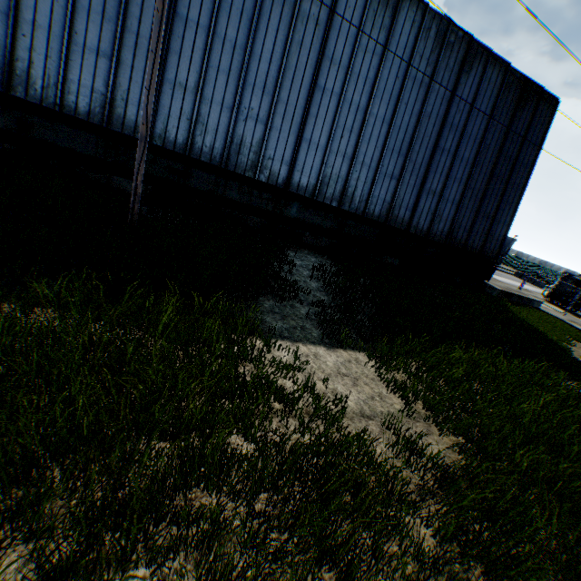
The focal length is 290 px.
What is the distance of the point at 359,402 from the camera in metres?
5.02

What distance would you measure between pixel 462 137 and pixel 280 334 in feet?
52.4

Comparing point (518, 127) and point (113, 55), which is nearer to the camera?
point (113, 55)

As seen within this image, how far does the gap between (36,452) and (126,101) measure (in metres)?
12.4

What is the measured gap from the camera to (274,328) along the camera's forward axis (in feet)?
19.2

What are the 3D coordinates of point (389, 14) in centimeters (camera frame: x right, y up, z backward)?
(440, 1220, -1287)

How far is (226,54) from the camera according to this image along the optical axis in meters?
11.4

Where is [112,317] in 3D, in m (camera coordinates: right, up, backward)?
(-2.70, -0.41, -4.40)

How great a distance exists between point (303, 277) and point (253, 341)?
4807mm

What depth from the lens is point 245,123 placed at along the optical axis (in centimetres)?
1215

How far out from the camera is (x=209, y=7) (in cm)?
1082

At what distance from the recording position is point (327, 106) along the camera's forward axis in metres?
13.0

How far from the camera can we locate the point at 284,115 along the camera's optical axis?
1254 cm

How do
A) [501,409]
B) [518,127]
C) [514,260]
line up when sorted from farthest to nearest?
[514,260], [518,127], [501,409]

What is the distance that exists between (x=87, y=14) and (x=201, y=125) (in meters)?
4.68

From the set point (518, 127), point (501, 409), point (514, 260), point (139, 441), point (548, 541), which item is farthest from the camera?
point (514, 260)

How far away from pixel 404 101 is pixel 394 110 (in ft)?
2.23

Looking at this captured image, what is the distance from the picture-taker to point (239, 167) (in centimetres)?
1248

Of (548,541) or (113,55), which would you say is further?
(113,55)

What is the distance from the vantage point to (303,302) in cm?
778

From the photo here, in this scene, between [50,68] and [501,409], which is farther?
[50,68]

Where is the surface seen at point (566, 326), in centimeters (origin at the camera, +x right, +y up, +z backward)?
(1691, -220, -1783)

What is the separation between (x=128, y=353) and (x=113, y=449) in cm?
117
